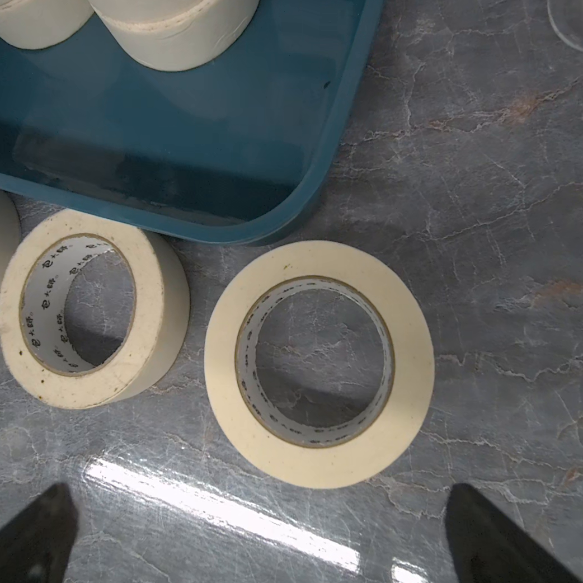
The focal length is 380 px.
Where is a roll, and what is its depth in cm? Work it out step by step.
Position in the image: (317, 457)
Opposite edges: (205, 364), (434, 364)
Span in the image = 434 - 205 = 229 px
True span ~ 11.4 cm
Depth = focal length * true span / span in the image = 380 * 11.4 / 229 = 18.9 cm
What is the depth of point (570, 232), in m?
0.201
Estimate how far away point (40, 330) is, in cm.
24.5
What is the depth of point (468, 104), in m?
0.222
